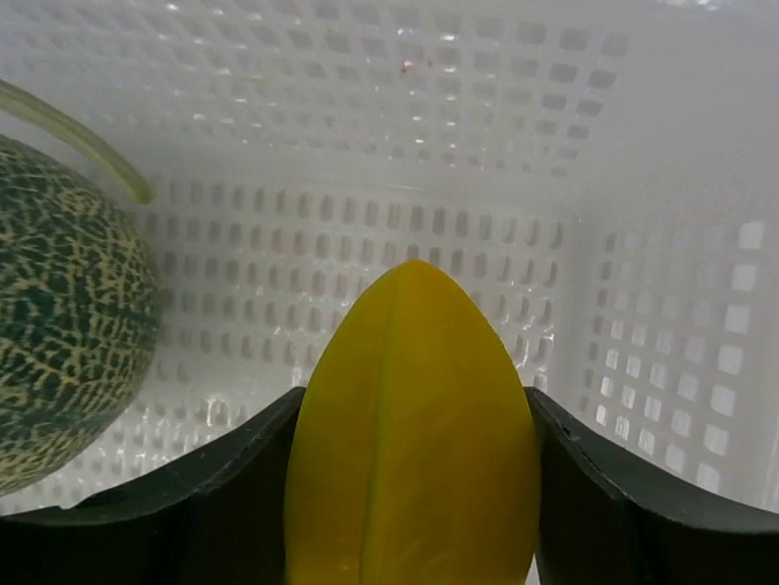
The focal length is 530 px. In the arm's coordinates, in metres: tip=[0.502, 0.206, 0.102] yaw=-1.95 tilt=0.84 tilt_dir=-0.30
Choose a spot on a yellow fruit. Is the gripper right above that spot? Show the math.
Yellow fruit: pixel (412, 479)
Going straight down, the gripper lands at: (415, 397)
Offset right in the image: about 0.003 m
Offset up in the image: about -0.008 m
Image right, in the arm's axes = (cos(yaw), sin(yaw)) = (cos(-1.95), sin(-1.95)) = (-0.370, -0.929)
Image up, in the arm's axes = (-sin(yaw), cos(yaw)) = (0.929, -0.370)
Move = offset right * image right + offset up * image up = 0.003 * (-0.370, -0.929) + (-0.008) * (0.929, -0.370) = (-0.009, 0.000) m
Target = tip + move = (0.502, 0.206) + (-0.009, 0.000) = (0.493, 0.206) m
Length of the move = sqrt((-0.009)^2 + 0.000^2) = 0.009 m
Lined up (within 0.02 m)? 0.009 < 0.02, so yes
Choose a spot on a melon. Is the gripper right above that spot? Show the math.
Melon: pixel (78, 275)
Going straight down, the gripper lands at: (415, 397)
Offset right in the image: about -0.097 m
Offset up in the image: about 0.035 m
Image right, in the arm's axes = (cos(yaw), sin(yaw)) = (cos(-1.95), sin(-1.95)) = (-0.370, -0.929)
Image up, in the arm's axes = (-sin(yaw), cos(yaw)) = (0.929, -0.370)
Move = offset right * image right + offset up * image up = -0.097 * (-0.370, -0.929) + 0.035 * (0.929, -0.370) = (0.068, 0.077) m
Target = tip + move = (0.502, 0.206) + (0.068, 0.077) = (0.570, 0.283) m
Length of the move = sqrt(0.068^2 + 0.077^2) = 0.103 m
Lined up (within 0.02 m)? 0.103 >= 0.02, so no
